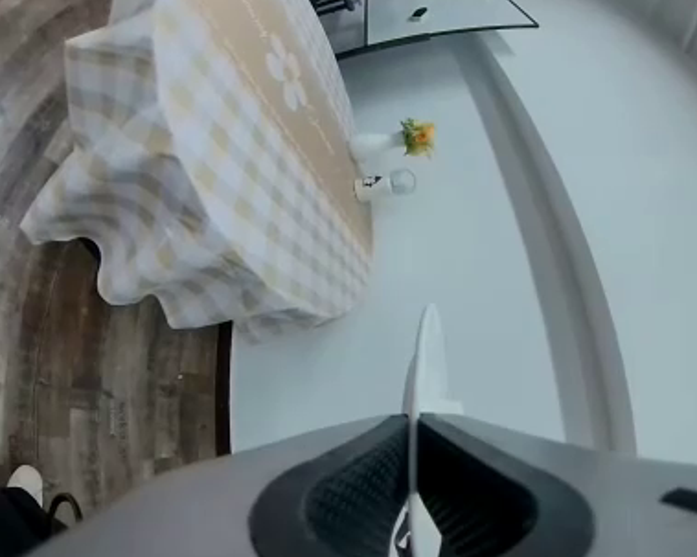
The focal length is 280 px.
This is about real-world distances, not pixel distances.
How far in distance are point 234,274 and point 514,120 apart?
1.334 metres

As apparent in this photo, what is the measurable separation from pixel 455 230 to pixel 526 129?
574mm

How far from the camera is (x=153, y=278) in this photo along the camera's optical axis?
0.370m

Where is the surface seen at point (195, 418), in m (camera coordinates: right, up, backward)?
(-0.606, -0.531, -0.988)

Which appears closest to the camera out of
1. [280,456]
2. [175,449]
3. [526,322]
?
[280,456]

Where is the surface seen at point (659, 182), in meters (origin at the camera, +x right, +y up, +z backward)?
(1.122, 0.365, -0.600)

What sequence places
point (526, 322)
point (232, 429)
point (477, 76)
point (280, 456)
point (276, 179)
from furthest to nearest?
point (477, 76) > point (232, 429) > point (526, 322) > point (276, 179) > point (280, 456)

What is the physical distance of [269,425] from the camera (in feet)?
3.252

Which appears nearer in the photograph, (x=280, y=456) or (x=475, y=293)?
(x=280, y=456)

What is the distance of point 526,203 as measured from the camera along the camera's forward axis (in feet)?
2.976

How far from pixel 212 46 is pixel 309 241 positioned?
371 millimetres

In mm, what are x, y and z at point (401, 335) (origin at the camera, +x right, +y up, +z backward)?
(177, -195, -920)

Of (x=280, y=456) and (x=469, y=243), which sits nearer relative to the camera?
(x=280, y=456)

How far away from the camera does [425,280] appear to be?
3.121 ft

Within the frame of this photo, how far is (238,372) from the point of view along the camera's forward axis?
1.103 m

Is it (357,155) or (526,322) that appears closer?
(526,322)

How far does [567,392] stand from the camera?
0.656m

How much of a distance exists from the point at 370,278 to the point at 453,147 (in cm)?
70.5

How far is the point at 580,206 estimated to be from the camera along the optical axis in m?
0.694

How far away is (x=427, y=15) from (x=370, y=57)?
55.0 cm

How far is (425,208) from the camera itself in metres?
1.049

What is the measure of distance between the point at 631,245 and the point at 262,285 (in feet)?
3.374

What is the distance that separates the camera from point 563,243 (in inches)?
31.45
